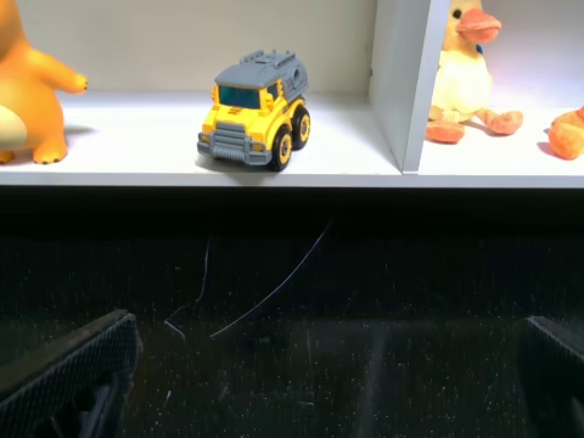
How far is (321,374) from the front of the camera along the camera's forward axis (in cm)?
25.9

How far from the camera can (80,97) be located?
0.44 meters

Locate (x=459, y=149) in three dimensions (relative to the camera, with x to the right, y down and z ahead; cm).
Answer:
(14.1, -5.9, 32.7)

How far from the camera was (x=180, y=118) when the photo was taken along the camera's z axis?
386 millimetres

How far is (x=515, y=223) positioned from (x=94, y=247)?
417 mm

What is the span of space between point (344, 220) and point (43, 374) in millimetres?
352

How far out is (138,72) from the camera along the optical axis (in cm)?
44.9

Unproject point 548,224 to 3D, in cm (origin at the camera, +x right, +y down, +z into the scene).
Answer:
(26.6, 0.6, 39.9)

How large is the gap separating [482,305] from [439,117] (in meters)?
0.17

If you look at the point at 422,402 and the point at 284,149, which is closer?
the point at 422,402

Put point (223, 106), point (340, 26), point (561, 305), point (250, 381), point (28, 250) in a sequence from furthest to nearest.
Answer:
point (340, 26) → point (28, 250) → point (561, 305) → point (223, 106) → point (250, 381)

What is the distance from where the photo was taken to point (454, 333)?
285mm

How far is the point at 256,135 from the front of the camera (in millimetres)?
262

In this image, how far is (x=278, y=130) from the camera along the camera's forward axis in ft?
0.90

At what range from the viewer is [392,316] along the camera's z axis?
0.30m

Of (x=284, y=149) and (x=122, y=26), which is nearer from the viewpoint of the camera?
(x=284, y=149)

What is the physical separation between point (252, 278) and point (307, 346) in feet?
0.28

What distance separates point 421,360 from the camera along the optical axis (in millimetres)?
267

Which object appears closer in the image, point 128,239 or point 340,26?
point 128,239

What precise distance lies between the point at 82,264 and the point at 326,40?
13.15 inches

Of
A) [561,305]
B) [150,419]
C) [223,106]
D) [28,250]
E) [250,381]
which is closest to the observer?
[150,419]

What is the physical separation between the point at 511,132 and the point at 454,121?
5.2cm

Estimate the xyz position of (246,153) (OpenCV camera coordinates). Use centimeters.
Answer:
(-3.0, -4.4, 26.7)
